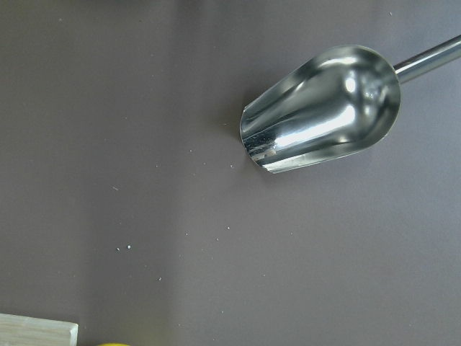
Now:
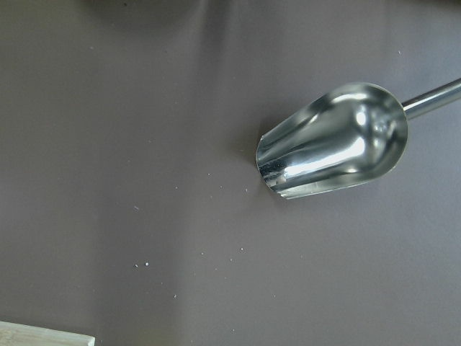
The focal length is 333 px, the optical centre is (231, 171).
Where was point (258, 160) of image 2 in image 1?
[242, 133]
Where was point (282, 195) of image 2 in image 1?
[268, 170]
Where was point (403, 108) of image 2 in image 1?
[395, 71]
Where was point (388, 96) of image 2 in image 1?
[379, 60]
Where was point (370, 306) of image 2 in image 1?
[365, 283]
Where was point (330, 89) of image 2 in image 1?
[317, 53]
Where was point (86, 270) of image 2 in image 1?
[66, 255]
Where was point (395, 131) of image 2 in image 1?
[387, 97]
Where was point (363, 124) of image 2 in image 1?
[353, 91]
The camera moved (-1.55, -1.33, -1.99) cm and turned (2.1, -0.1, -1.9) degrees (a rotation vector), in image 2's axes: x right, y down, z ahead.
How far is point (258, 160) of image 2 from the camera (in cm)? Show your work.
Same point in image 1: (242, 133)
Lens distortion: small
Corrected for the turn = (242, 133) rotated by (-2.1, 0.1, 1.9) degrees = (244, 146)
Disparity in x = 244 - 258 = -14 px
Pixels from centre = 244 - 231 = 13 px
Depth = (focal length * move right - pixels from centre * move ahead) / disparity = (333 * (-1.55) - 13 * (-1.99)) / (-14) = (-516.15 - (-25.87)) / (-14) = -490.28 / (-14) = 35.0 cm
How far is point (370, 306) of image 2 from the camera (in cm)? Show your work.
Same point in image 1: (365, 283)
Lens distortion: small
Corrected for the turn = (365, 283) rotated by (-2.1, 0.1, 1.9) degrees = (363, 301)
Disparity in x = 363 - 370 = -7 px, too small to triangulate
Estimated depth ≈ 36.7 cm
